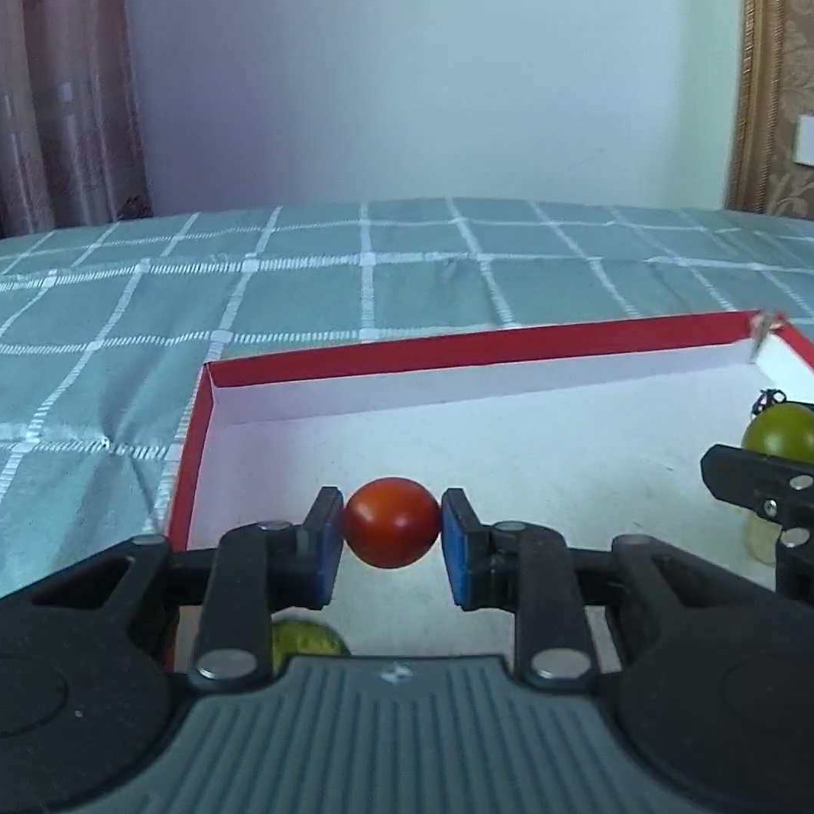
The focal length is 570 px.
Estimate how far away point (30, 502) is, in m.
0.213
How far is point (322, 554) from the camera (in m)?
0.106
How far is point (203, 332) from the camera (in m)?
0.341
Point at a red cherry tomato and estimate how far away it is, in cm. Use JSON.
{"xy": [392, 518], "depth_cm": 13.7}
